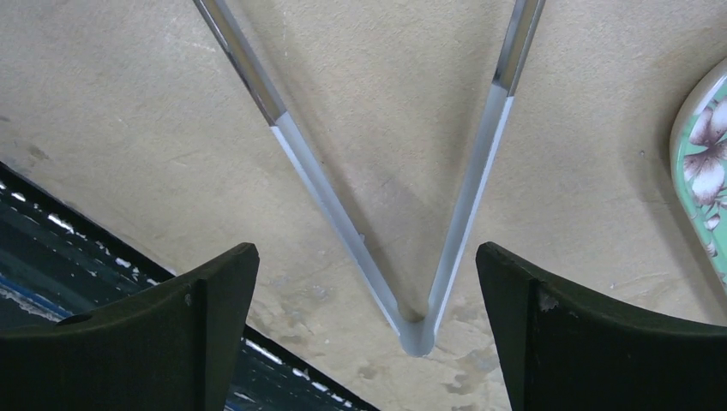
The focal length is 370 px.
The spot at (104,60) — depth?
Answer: About 15.5 centimeters from the camera.
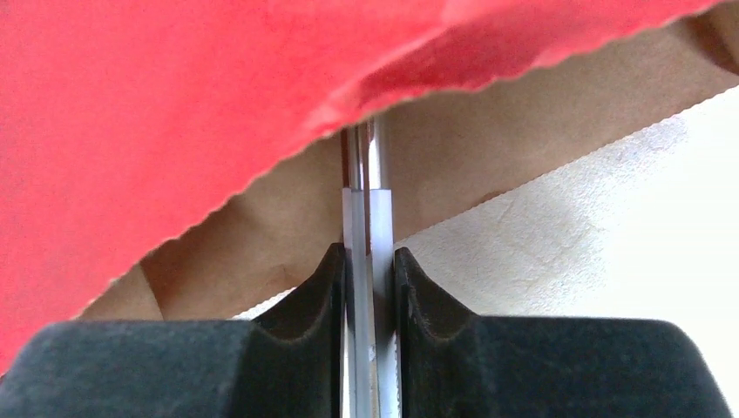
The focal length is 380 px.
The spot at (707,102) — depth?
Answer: About 14.1 centimeters from the camera.
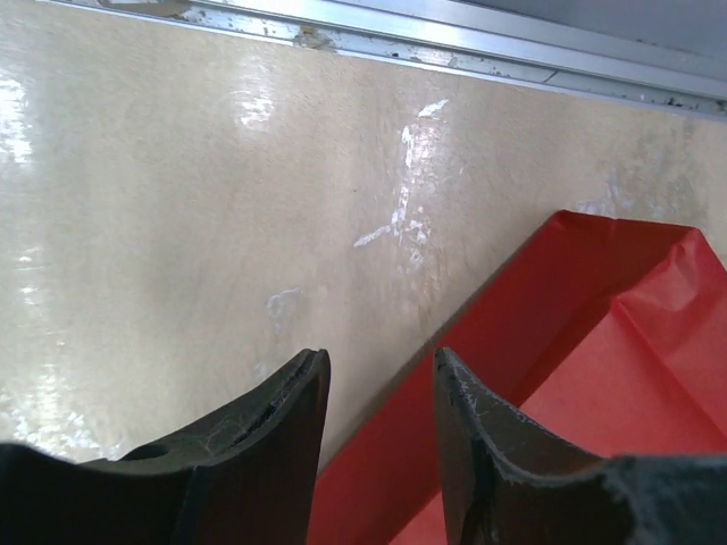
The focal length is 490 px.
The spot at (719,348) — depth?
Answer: About 17.4 centimeters from the camera.
